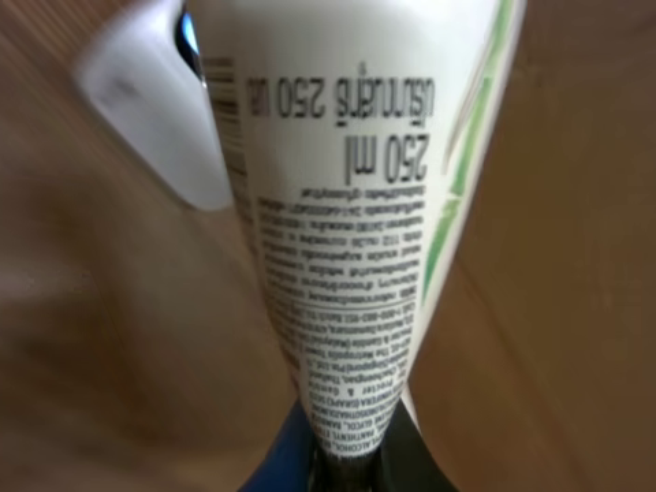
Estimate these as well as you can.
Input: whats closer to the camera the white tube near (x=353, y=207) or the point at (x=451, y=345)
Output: the white tube near (x=353, y=207)
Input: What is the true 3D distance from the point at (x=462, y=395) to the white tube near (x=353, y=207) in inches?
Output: 15.0 in
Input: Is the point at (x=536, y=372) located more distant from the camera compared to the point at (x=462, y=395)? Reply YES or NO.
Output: YES
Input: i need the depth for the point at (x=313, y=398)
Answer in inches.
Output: 2.7 in
